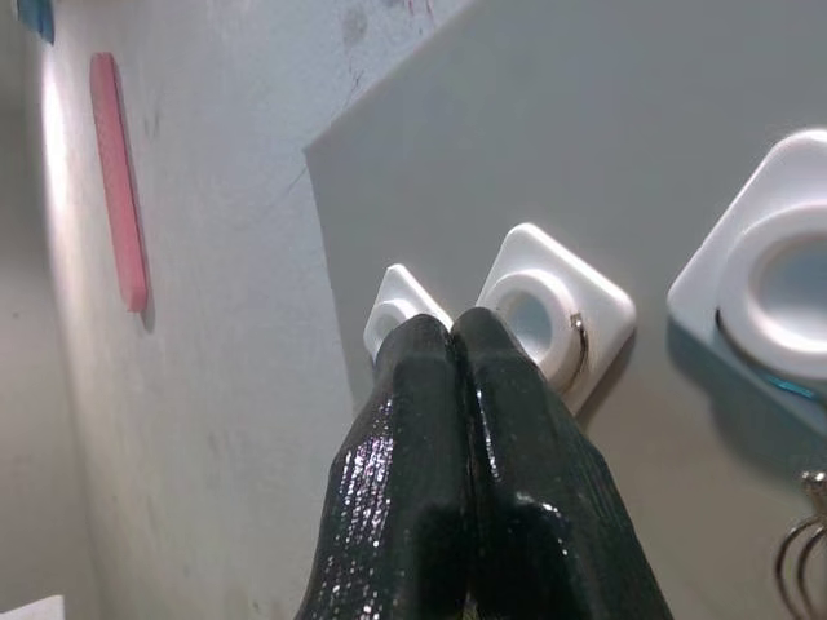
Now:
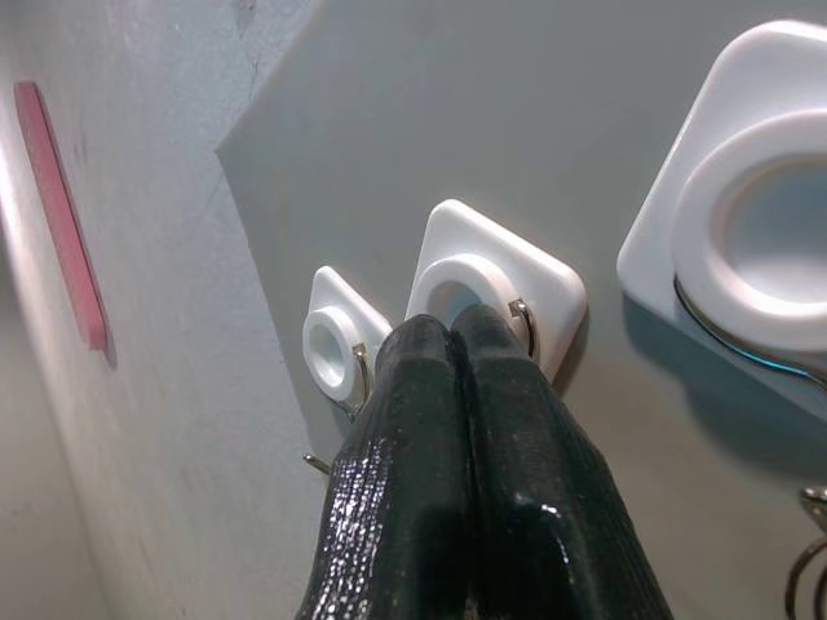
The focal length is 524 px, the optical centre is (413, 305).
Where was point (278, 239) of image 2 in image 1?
[353, 234]
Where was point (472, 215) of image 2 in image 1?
[545, 239]
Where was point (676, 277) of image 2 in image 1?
[718, 311]
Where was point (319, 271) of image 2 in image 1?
[391, 268]
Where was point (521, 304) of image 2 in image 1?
[579, 317]
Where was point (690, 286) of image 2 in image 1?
[728, 319]
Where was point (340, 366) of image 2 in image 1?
hidden
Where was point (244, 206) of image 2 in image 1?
[323, 200]
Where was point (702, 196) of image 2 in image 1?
[747, 253]
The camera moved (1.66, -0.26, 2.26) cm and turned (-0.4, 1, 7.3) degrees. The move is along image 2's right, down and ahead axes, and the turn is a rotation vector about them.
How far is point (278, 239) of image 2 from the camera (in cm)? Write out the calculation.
Match in image 1: (353, 234)
Lens distortion: small
Corrected for the turn = (353, 234) rotated by (0.4, -1, -7.3) degrees = (335, 239)
Parallax in x = 335 - 278 = 57 px
Pixels from centre = 335 - 413 = -78 px
Depth = (focal length * move right - pixels from centre * move ahead) / parallax = (524 * 1.66 - (-78) * 2.26) / 57 = (869.84 - (-176.28)) / 57 = 1046.12 / 57 = 18.4 cm
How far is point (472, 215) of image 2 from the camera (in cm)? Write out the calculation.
Match in image 1: (545, 239)
Lens distortion: small
Corrected for the turn = (545, 239) rotated by (0.4, -1, -7.3) degrees = (526, 220)
Parallax in x = 526 - 472 = 54 px
Pixels from centre = 526 - 413 = 113 px
Depth = (focal length * move right - pixels from centre * move ahead) / parallax = (524 * 1.66 - 113 * 2.26) / 54 = (869.84 - 255.38) / 54 = 614.46 / 54 = 11.4 cm
